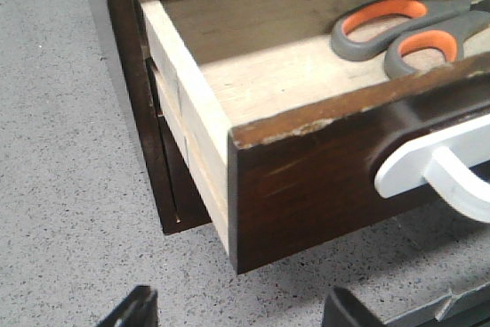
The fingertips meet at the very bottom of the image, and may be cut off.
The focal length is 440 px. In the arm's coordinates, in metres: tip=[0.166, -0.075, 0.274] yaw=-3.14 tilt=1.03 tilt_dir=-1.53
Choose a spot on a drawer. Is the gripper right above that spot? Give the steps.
Drawer: at (286, 127)
Spot straight below the gripper: below the image
Gap right in the image ≈ 0.014 m
Gap up in the image ≈ 0.048 m
Image right, in the arm's axes = (cos(yaw), sin(yaw)) = (cos(-3.14), sin(-3.14)) = (-1.000, -0.002)
Image up, in the arm's axes = (-sin(yaw), cos(yaw)) = (0.002, -1.000)
Move = gap right × image right + gap up × image up = 0.014 × (-1.000, -0.002) + 0.048 × (0.002, -1.000) = (-0.014, -0.048) m
Goal = tip + move = (0.166, -0.075) + (-0.014, -0.048) = (0.152, -0.123) m
Length of the move = √((-0.014)² + (-0.048)²) = 0.050 m
Lined up (within 0.02 m)? 0.050 ≥ 0.02, so no
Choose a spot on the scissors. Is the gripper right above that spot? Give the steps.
Scissors: at (440, 25)
Spot straight below the gripper: below the image
Gap right in the image ≈ 0.121 m
Gap up in the image ≈ 0.205 m
Image right, in the arm's axes = (cos(yaw), sin(yaw)) = (cos(-3.14), sin(-3.14)) = (-1.000, -0.002)
Image up, in the arm's axes = (-sin(yaw), cos(yaw)) = (0.002, -1.000)
Move = gap right × image right + gap up × image up = 0.121 × (-1.000, -0.002) + 0.205 × (0.002, -1.000) = (-0.121, -0.205) m
Goal = tip + move = (0.166, -0.075) + (-0.121, -0.205) = (0.045, -0.280) m
Length of the move = √((-0.121)² + (-0.205)²) = 0.238 m
Lined up (within 0.02 m)? 0.238 ≥ 0.02, so no
